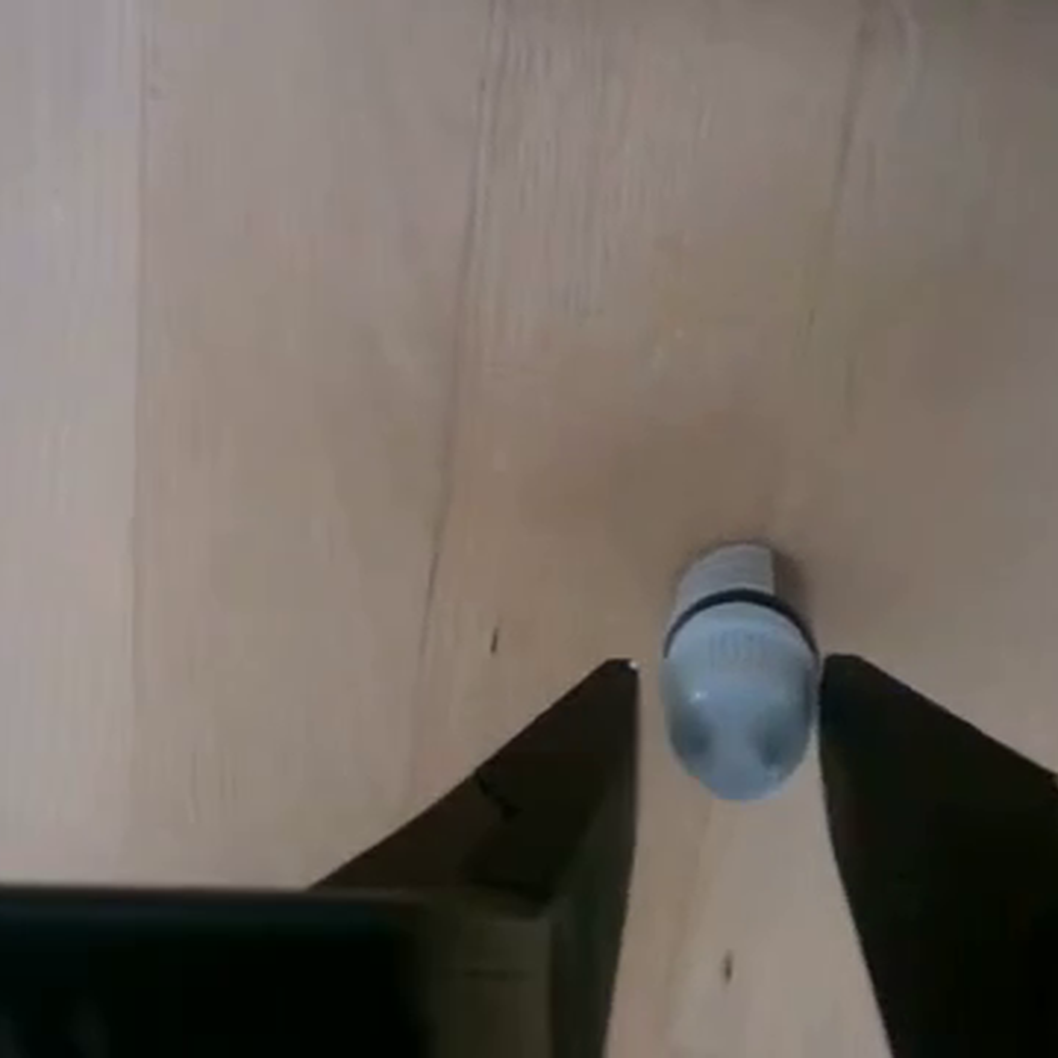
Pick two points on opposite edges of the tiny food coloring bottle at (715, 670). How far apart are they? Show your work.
True size ≈ 1.8 cm
Endpoints: (659, 670), (821, 670)
Apparent size = 821 − 659 = 162 px
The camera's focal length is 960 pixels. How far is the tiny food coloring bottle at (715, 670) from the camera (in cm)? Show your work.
Distance = focal length × true size ÷ apparent size = 960 × 1.8 ÷ 162 = 10.7 cm
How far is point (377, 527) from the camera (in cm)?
14.0
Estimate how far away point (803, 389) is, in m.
0.130
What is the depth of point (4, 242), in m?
0.133
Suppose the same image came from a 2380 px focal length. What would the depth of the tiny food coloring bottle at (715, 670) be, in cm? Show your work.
Distance = focal length × true size ÷ apparent size = 2380 × 1.8 ÷ 162 = 26.4 cm
